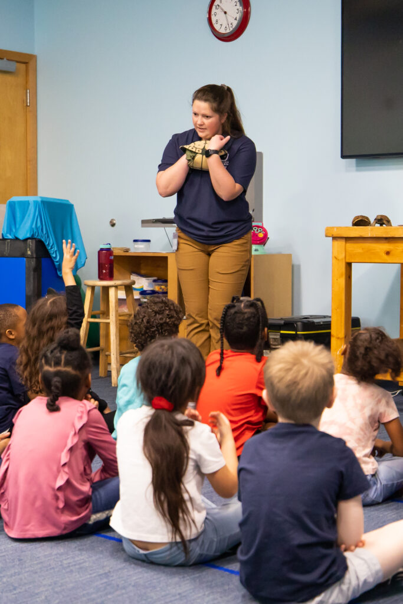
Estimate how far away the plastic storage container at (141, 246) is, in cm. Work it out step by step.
Opposite edges: (132, 245), (150, 245)
True size: about 10.7 cm
Size in pixels = 150 - 132 = 18 px
Focal length: about 690 px
Distance = focal length * true size / size in pixels = 690 * 10.7 / 18 = 410.2 cm
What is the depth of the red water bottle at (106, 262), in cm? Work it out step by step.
Opposite edges: (105, 243), (105, 280)
True size: about 21.7 cm
Size in pixels = 280 - 243 = 37 px
Distance = focal length * true size / size in pixels = 690 * 21.7 / 37 = 404.7 cm
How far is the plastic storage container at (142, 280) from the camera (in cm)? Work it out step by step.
Opposite edges: (130, 275), (156, 279)
True size: about 15.8 cm
Size in pixels = sqrt((156 - 130)^2 + (279 - 275)^2) = 26 px
Distance = focal length * true size / size in pixels = 690 * 15.8 / 26 = 419.3 cm
